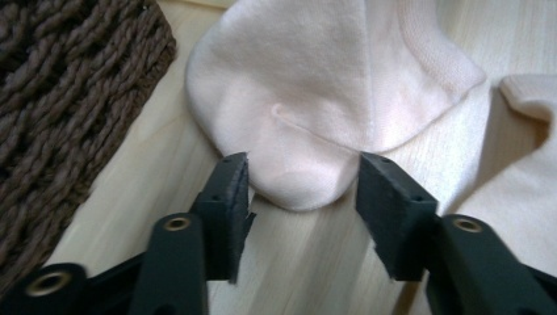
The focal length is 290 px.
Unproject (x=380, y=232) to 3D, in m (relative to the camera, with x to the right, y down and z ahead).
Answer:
(0.028, 0.021, 0.079)

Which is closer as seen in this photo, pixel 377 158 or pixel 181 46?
pixel 377 158

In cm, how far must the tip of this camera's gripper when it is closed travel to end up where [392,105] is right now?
5.1

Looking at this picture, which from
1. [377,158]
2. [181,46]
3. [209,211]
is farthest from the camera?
[181,46]

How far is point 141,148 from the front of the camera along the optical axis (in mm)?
127

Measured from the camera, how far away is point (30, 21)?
0.268ft

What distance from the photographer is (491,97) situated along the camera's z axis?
0.121m

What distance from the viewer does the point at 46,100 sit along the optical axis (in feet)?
0.306

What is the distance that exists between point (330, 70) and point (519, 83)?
0.083m

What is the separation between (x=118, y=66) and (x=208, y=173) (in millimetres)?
56

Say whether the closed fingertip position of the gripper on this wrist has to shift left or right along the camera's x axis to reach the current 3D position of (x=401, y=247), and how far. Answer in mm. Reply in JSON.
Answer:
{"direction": "right", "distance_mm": 20}

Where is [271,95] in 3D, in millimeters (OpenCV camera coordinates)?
(-3, -22, 100)

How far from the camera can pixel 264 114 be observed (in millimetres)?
102

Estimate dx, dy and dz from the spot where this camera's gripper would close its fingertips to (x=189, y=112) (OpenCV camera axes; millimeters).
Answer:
(-50, -29, 18)

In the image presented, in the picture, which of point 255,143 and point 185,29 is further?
point 185,29

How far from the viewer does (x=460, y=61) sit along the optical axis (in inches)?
5.04

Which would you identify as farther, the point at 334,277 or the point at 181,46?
the point at 181,46

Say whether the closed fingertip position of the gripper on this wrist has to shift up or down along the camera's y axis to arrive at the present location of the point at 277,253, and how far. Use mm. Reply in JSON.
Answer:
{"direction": "down", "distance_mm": 29}

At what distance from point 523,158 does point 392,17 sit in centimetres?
8.2

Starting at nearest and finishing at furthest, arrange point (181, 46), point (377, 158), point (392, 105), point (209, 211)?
point (209, 211) < point (377, 158) < point (392, 105) < point (181, 46)

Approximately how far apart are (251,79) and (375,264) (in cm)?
8.0

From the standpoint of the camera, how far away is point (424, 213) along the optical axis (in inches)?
2.59

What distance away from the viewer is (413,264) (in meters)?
0.071

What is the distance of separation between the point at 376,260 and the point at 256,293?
0.148ft

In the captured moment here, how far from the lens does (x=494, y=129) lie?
11.6 cm

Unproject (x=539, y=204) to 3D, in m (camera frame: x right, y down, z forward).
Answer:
(0.097, 0.017, 0.105)
